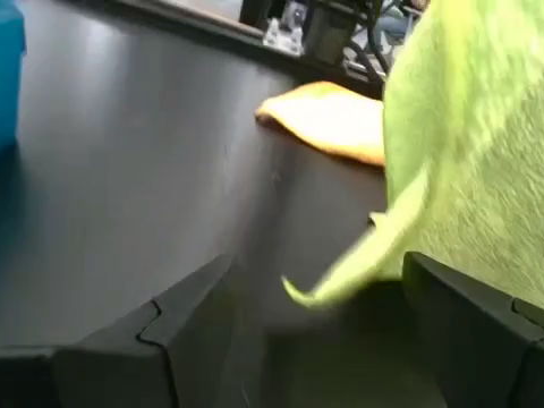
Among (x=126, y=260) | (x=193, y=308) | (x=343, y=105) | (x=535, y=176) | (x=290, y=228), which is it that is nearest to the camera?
(x=193, y=308)

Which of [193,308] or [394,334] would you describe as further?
[394,334]

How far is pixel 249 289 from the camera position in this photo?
0.175 m

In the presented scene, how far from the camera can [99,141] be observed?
237 millimetres

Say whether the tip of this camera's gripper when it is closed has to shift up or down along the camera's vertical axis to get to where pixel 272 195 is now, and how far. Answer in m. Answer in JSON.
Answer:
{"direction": "up", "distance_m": 0.026}

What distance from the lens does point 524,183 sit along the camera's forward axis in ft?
0.451

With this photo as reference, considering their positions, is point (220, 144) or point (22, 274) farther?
point (220, 144)

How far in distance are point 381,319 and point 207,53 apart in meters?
0.367

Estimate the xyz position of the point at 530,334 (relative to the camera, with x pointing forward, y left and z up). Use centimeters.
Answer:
(5.8, -4.3, -2.2)

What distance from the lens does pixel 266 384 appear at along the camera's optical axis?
0.459 feet

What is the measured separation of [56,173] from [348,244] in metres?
0.169

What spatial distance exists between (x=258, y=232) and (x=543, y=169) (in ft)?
0.448

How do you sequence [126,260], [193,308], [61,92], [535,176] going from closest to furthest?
[193,308], [535,176], [126,260], [61,92]

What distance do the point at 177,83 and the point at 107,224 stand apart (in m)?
0.199

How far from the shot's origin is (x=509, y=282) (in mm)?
151

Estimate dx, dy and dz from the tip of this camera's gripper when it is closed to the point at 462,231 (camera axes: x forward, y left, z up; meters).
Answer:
(0.039, -0.064, 0.009)

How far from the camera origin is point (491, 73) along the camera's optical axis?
0.130 meters

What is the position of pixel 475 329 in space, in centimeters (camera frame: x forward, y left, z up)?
(7.0, -4.0, -2.5)

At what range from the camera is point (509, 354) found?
6.1 centimetres

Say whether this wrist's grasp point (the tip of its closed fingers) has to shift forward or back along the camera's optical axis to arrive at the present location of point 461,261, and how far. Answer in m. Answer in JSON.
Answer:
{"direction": "forward", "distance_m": 0.042}

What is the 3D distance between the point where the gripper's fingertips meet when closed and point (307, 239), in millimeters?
106

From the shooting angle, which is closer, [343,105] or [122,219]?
[122,219]

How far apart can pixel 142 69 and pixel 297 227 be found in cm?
22.8

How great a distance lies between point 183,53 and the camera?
40.9 centimetres

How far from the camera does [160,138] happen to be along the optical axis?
0.848ft

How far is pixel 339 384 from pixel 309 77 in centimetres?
39.0

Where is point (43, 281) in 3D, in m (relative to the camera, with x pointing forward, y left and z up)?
(0.149, 0.091, -0.031)
